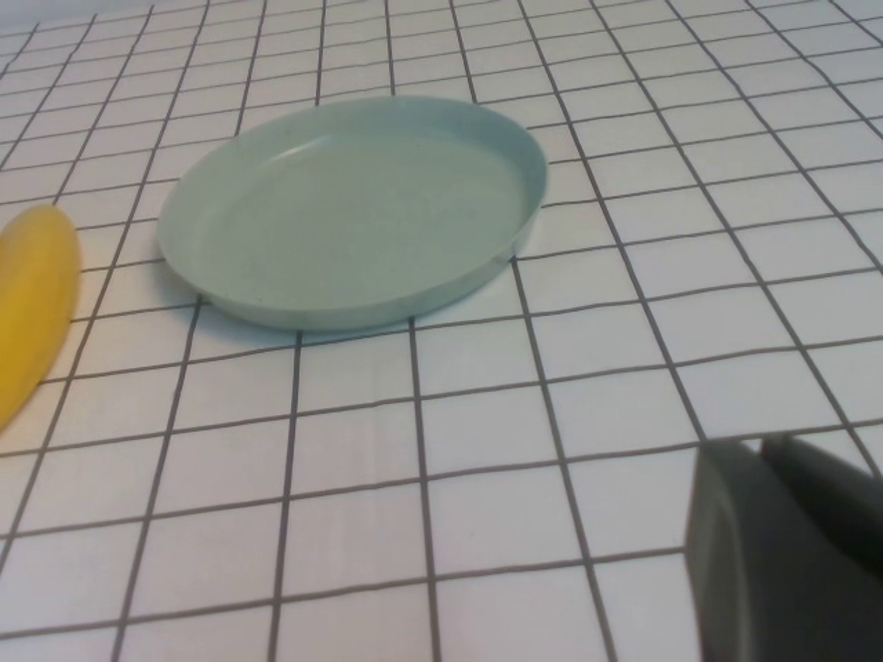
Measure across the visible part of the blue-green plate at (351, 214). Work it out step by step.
Actual size: about 18.2 cm
Edge pixels: (158, 239), (543, 191)
Size in the image = sqrt((543 - 158)^2 + (239 - 191)^2) = 388 px
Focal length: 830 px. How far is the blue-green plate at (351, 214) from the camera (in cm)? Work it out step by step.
Depth = focal length * actual size / size in the image = 830 * 18.2 / 388 = 38.9 cm
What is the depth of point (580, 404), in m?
0.312
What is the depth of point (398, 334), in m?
0.353
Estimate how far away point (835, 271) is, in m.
0.352
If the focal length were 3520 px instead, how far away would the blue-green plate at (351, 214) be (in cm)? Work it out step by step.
Depth = focal length * actual size / size in the image = 3520 * 18.2 / 388 = 165.1 cm
